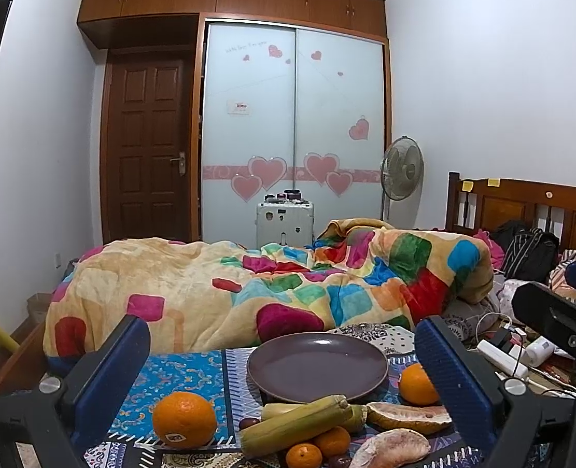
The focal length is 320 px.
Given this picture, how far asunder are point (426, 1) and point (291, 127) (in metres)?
1.45

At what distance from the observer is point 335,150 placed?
92.99 inches

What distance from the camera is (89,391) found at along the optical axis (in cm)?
6.7

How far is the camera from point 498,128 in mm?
1369

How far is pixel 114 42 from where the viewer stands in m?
2.14

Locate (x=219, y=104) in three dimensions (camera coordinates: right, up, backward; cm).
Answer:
(-49.3, 92.8, -212.0)

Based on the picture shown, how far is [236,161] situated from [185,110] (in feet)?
2.81

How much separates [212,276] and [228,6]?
2097 mm

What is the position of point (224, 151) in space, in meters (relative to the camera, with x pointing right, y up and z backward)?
(-0.454, 0.588, -2.195)

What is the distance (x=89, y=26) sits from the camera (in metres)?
1.73

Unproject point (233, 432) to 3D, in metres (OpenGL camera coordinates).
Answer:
(-0.060, -0.223, -0.304)

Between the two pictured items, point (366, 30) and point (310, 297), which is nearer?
point (310, 297)

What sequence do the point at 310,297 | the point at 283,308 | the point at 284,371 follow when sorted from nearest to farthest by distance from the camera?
the point at 284,371 → the point at 283,308 → the point at 310,297

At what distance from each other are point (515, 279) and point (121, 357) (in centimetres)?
130.0

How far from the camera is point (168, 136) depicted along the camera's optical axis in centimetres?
258.1

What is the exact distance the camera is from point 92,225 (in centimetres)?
254.4

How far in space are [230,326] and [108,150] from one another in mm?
2540

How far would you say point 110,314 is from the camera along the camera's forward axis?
2.185 ft

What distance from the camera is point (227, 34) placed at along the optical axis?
202.3 cm

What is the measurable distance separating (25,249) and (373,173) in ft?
8.24

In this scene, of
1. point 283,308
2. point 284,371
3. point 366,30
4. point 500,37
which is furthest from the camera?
point 366,30

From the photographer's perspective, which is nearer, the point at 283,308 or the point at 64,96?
the point at 283,308
